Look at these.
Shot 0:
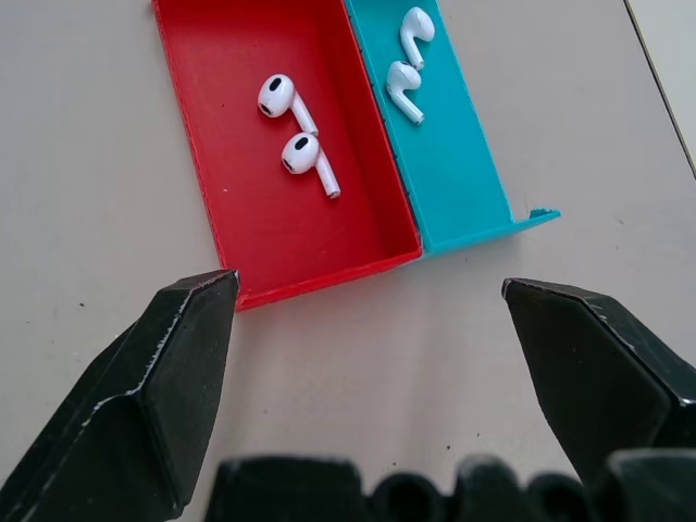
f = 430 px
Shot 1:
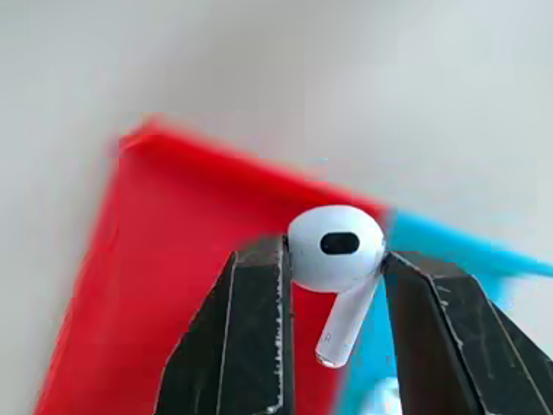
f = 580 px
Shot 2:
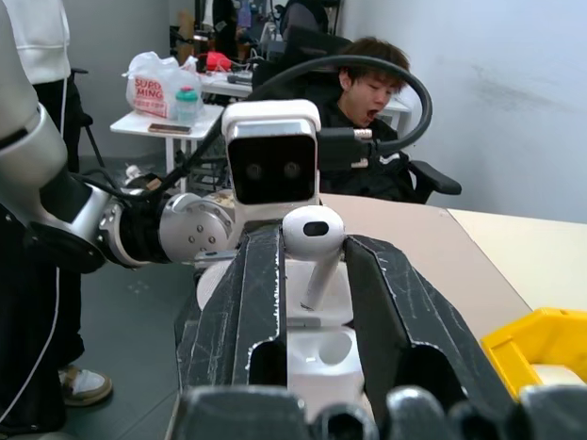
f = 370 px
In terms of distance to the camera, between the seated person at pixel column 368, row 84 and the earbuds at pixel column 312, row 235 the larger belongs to the seated person.
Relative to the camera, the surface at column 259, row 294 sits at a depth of 2.6 in.
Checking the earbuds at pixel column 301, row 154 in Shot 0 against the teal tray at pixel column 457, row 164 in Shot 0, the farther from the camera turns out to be the teal tray.
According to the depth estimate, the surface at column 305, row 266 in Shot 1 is 4.1 in from the camera.
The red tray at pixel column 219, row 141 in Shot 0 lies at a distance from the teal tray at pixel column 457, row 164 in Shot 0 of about 4.6 in.
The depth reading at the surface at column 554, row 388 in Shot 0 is 3.2 in.
